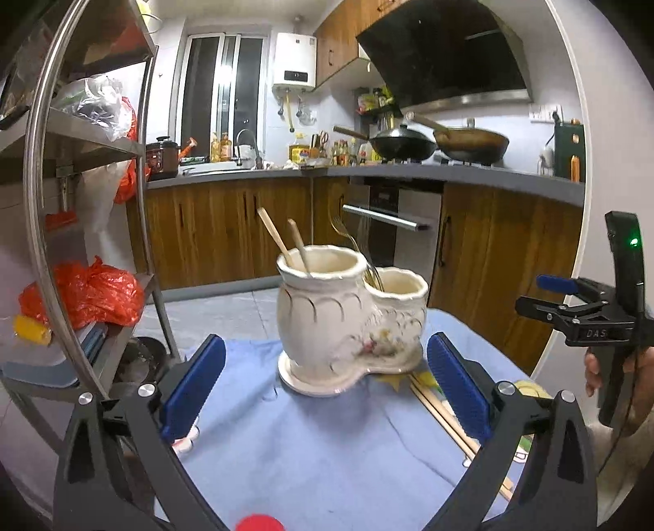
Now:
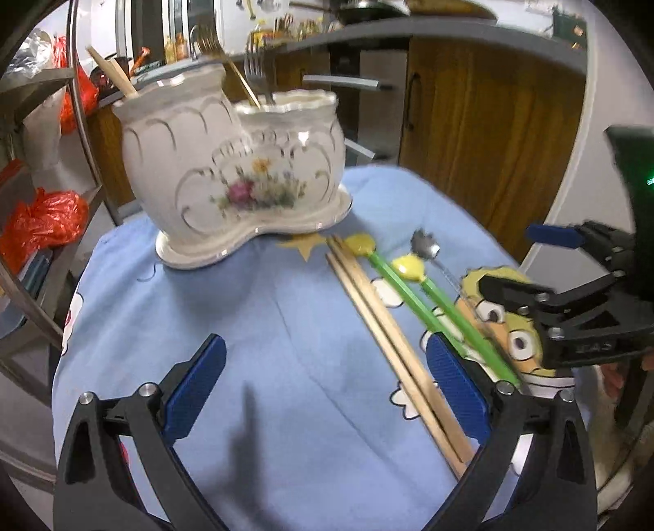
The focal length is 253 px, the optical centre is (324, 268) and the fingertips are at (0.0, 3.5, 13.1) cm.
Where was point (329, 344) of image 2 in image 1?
[425, 441]
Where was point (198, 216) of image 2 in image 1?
[340, 363]
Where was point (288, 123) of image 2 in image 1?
[403, 306]
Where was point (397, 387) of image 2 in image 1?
[465, 458]
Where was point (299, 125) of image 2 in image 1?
[410, 307]
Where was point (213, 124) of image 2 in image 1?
[364, 305]
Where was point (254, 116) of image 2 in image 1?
[383, 299]
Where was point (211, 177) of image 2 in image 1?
[358, 340]
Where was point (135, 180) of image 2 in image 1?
[300, 334]
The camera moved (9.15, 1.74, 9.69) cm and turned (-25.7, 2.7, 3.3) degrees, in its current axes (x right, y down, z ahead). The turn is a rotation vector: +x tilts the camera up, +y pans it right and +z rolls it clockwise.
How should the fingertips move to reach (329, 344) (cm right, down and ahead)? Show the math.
Same point in image 1: (425, 441)
Lens distortion: too large to triangulate
Depth ≈ 14.8 cm
Right of the camera ≈ 0.3 cm
Down from the camera ≈ 4.6 cm
From the fingertips = (right, down, depth) − fingertips = (0.3, 4.6, 14.8) − (0.0, 3.5, 13.1) = (0.3, 1.1, 1.7) cm
If I closed now, would that point be between the fingertips? maybe
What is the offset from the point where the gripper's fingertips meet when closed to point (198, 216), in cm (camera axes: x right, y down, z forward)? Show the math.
Same point in image 1: (340, 363)
Lens distortion: too large to triangulate
Depth ≈ 15.3 cm
Right of the camera ≈ -8.5 cm
Down from the camera ≈ -3.5 cm
From the fingertips = (right, down, depth) − fingertips = (-8.5, -3.5, 15.3) − (0.0, 3.5, 13.1) = (-8.5, -7.0, 2.2) cm
If I closed now, would that point be between the fingertips? no
